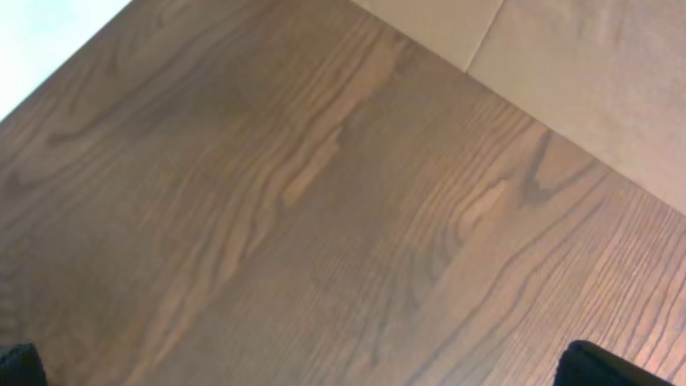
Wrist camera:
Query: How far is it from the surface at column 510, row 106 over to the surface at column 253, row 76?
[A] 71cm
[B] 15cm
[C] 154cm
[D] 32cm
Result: D
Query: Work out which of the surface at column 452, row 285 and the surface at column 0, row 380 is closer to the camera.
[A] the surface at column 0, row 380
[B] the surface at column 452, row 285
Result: A
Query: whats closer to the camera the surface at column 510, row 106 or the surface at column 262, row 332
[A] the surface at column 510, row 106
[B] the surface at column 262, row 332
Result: B
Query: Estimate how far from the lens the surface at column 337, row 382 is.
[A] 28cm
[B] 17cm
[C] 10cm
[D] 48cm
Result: D
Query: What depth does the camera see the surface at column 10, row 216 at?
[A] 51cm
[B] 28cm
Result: A
